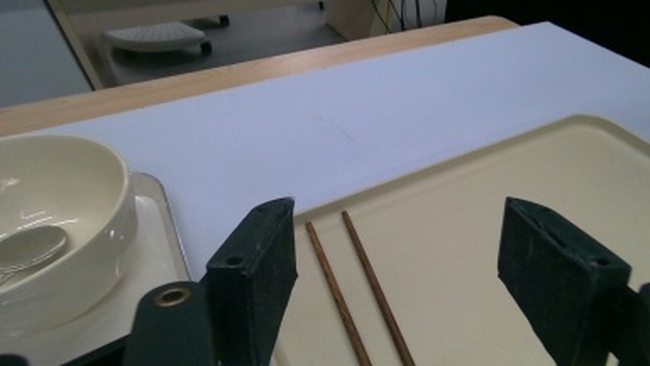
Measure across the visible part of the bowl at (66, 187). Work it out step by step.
Actual size ~ 10.8 cm
Opposite edges: (68, 136), (68, 321)
Apparent size = 321 - 136 = 185 px
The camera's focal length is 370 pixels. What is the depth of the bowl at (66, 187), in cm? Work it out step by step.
Distance = focal length * actual size / apparent size = 370 * 10.8 / 185 = 21.6 cm
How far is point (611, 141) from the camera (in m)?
0.357
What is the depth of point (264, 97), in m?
0.383
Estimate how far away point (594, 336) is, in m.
0.069
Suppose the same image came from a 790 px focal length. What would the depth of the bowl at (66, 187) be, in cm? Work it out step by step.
Distance = focal length * actual size / apparent size = 790 * 10.8 / 185 = 46.1 cm
